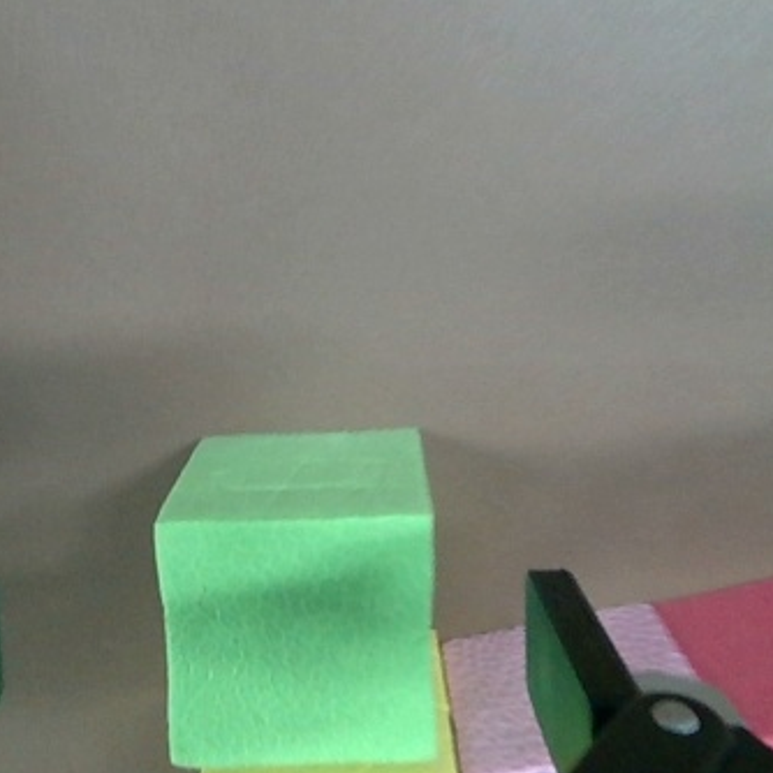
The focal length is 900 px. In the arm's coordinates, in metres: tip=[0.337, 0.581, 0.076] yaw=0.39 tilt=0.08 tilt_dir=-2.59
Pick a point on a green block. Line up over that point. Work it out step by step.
Green block: pixel (290, 538)
Spot straight below the gripper: (282, 526)
Error right in the image ≈ 0.001 m
Error up in the image ≈ -0.002 m
Image right, in the arm's axes = (cos(yaw), sin(yaw)) = (cos(0.39), sin(0.39)) = (0.925, 0.380)
Image up, in the arm's axes = (-sin(yaw), cos(yaw)) = (-0.380, 0.925)
Move = error right × image right + error up × image up = 0.001 × (0.925, 0.380) + (-0.002) × (-0.380, 0.925) = (0.002, -0.001) m
New position = tip + move = (0.337, 0.581) + (0.002, -0.001) = (0.339, 0.580) m
Distance to move = √(0.002² + (-0.001)²) = 0.002 m
Already lined up (within 0.02 m)? 0.002 < 0.02, so yes
